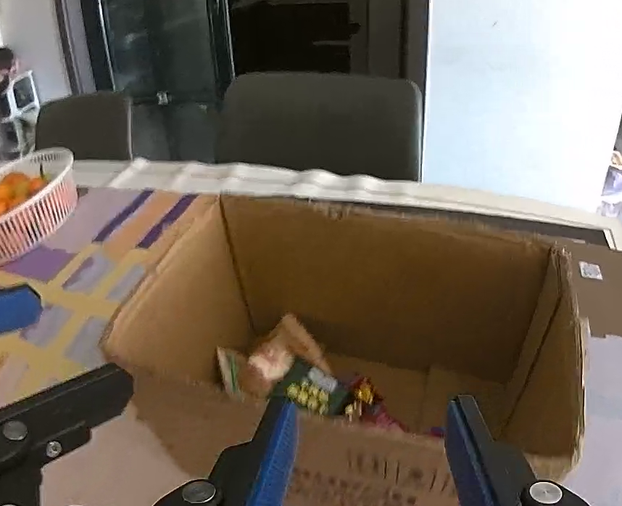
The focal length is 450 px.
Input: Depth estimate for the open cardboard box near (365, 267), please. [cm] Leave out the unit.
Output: 30.4
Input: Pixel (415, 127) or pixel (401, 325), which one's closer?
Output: pixel (401, 325)
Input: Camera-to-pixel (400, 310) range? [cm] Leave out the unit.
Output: 31.6
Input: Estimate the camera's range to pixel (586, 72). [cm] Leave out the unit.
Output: 102.8
